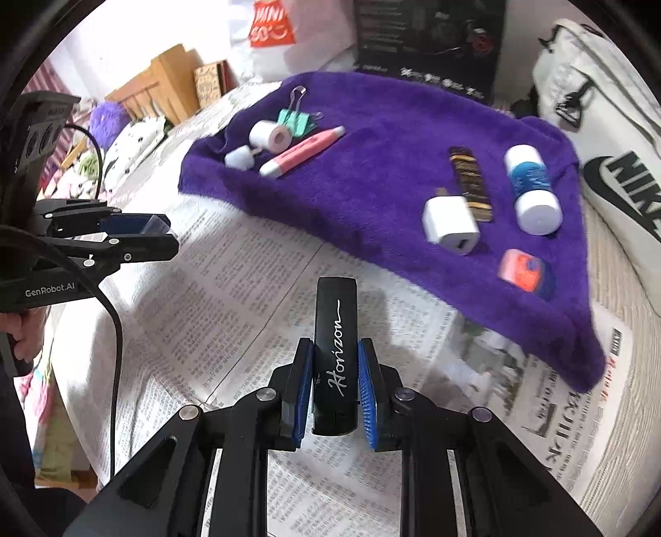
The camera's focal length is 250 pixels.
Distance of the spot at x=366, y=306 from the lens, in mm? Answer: 151 mm, roughly.
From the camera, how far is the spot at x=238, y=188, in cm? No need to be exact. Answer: 18 cm, roughly.
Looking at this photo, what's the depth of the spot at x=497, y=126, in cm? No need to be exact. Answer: Roughly 19 cm.
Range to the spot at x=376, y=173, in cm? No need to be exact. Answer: Approximately 19 cm.
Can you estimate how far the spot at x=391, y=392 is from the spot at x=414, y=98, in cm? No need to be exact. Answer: The distance is about 28 cm.
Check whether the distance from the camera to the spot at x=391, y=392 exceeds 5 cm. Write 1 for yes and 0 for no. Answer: 1
